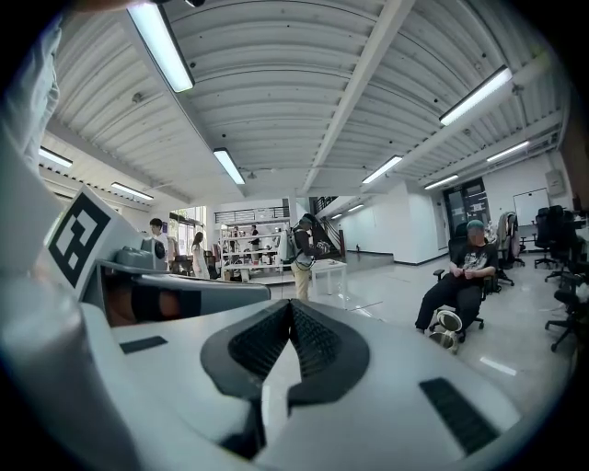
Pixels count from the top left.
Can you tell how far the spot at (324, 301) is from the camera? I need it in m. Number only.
2.423
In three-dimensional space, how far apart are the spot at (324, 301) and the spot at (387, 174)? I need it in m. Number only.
3.255
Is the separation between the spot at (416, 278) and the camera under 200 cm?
no
